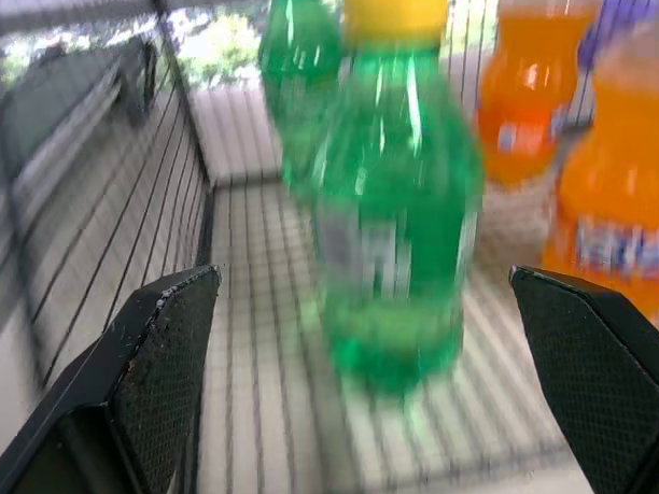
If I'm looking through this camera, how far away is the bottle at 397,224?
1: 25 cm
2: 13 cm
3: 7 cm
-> 2
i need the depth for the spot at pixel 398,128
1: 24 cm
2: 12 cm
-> 2
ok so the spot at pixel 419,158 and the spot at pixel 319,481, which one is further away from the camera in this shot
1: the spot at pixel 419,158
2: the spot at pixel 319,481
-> 2
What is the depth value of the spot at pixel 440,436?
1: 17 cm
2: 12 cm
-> 1
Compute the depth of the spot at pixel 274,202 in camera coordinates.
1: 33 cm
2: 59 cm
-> 1
